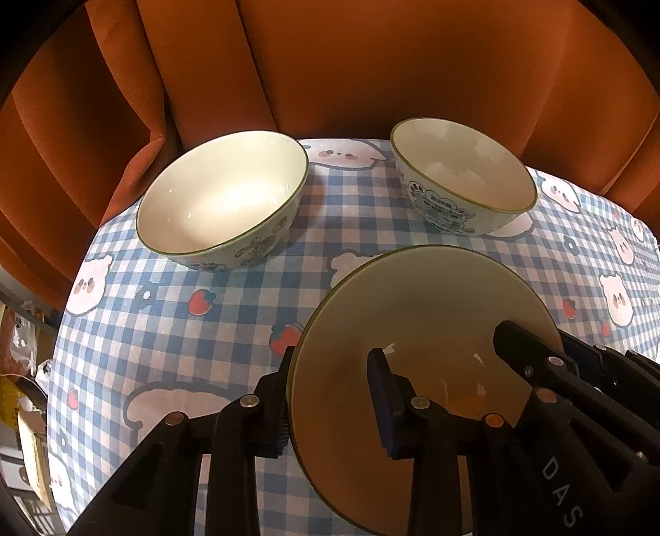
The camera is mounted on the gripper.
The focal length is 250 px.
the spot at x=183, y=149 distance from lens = 27.2 cm
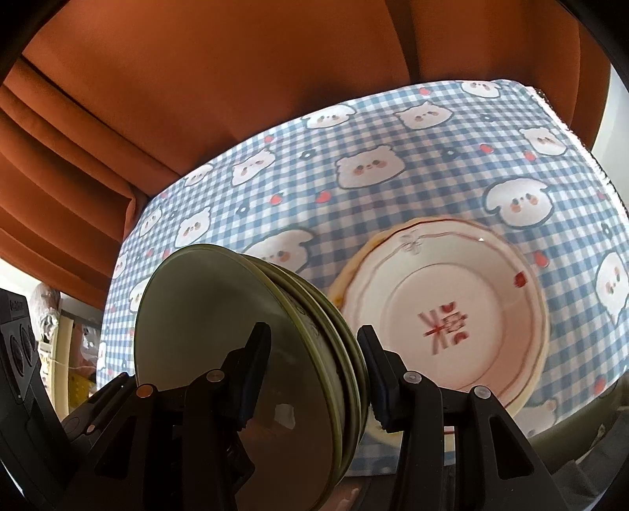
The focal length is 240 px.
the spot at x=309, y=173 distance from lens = 35.8 cm
